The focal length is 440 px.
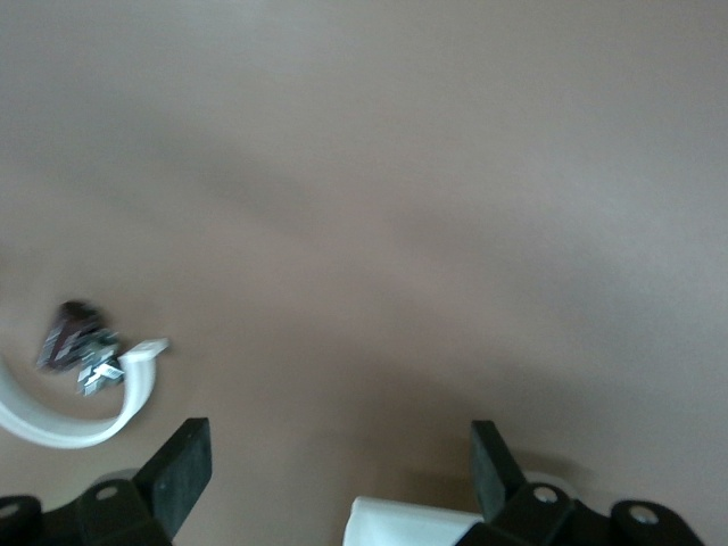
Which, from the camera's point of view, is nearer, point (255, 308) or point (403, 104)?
point (403, 104)

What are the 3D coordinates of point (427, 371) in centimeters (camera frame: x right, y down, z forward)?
(5.2, 8.1, 38.2)

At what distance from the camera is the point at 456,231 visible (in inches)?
13.47

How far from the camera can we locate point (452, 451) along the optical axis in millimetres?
407

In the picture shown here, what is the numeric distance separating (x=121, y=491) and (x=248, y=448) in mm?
342

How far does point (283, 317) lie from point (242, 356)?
5.5 cm

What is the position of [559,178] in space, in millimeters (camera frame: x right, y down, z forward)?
(142, -74, 325)

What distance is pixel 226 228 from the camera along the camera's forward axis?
0.354m

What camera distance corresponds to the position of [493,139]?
319 mm

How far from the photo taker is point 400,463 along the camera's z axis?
41.5 cm

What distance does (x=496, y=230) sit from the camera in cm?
34.0

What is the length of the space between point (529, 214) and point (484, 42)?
126 millimetres

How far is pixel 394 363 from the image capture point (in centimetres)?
38.2

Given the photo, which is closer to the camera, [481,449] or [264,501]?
[481,449]

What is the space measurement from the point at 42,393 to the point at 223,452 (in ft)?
0.596

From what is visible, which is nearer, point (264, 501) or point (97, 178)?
point (97, 178)

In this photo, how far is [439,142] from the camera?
1.059 feet

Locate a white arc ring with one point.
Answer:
[66,421]
